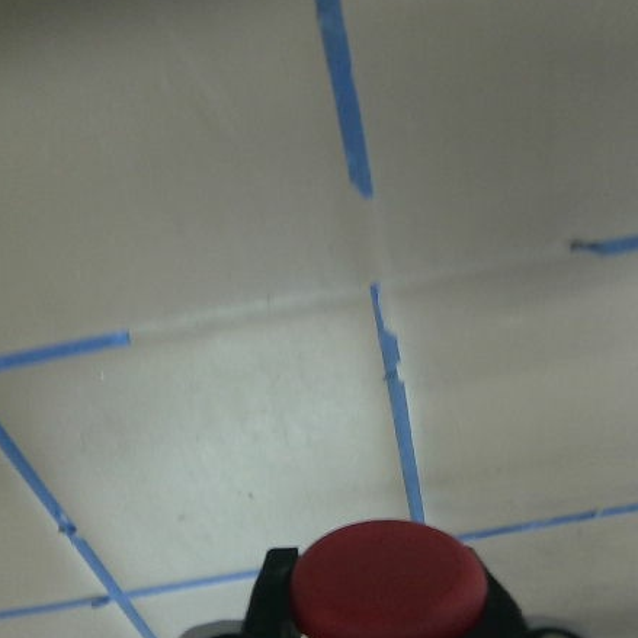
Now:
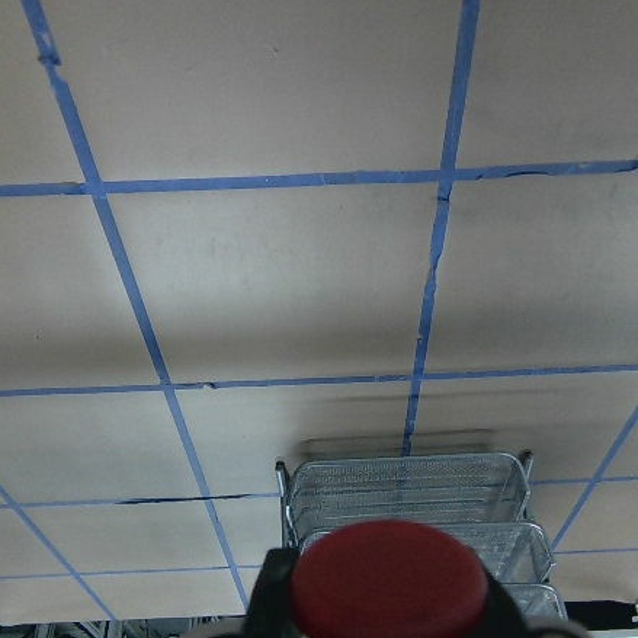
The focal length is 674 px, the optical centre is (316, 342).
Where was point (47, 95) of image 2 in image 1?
[70, 551]
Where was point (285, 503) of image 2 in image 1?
out of view
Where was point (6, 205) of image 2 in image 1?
[46, 619]
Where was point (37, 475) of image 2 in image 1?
out of view
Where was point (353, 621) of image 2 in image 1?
moved
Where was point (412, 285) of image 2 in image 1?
hidden
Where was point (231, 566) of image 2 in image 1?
out of view
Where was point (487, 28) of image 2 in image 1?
[424, 459]
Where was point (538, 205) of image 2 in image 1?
[513, 553]
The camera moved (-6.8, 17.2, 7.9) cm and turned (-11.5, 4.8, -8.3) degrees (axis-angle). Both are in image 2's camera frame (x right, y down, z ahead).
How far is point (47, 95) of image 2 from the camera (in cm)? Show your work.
Match in image 1: (70, 551)
Lens distortion: small
With the camera's turn undone = (70, 551) rotated by (11.5, -4.8, 8.3) degrees = (-4, 374)
Disparity in y = 374 − 95 = 279 px
Pixels from centre = 374 − 342 = 32 px
Depth = (focal length × move down − pixels from centre × move ahead) ÷ disparity = (674 × 17.2 − 32 × 7.9) ÷ 279 = (11592.8 − 252.8) ÷ 279 = 11340 ÷ 279 = 40.6 cm
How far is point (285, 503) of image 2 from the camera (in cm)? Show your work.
Match in image 1: out of view, so can't triangulate
Depth by eye ≈ 79.0 cm
